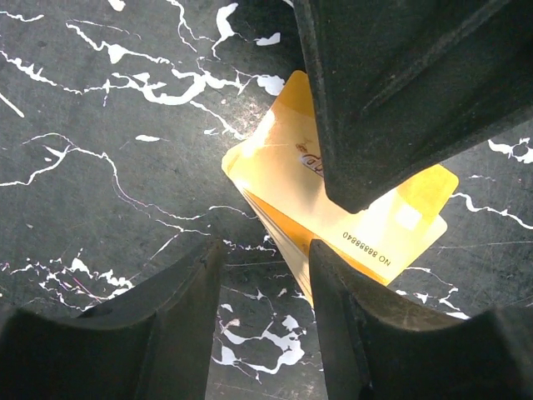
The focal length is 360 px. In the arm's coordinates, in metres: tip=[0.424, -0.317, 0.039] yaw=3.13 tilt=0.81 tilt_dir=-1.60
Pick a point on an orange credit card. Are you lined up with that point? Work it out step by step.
Orange credit card: pixel (297, 179)
Spot straight below the gripper: (263, 239)
Error right in the picture ≈ 0.014 m
Error up in the picture ≈ 0.027 m
Picture right, in the arm's axes = (cos(yaw), sin(yaw)) = (cos(3.13), sin(3.13)) = (-1.000, 0.012)
Picture up, in the arm's axes = (-sin(yaw), cos(yaw)) = (-0.012, -1.000)
Move = error right * picture right + error up * picture up = 0.014 * (-1.000, 0.012) + 0.027 * (-0.012, -1.000) = (-0.014, -0.027) m
Target = tip + move = (0.424, -0.317) + (-0.014, -0.027) = (0.410, -0.344) m
Length of the move = sqrt((-0.014)^2 + (-0.027)^2) = 0.030 m
Lined up (within 0.02 m)? 0.030 >= 0.02, so no
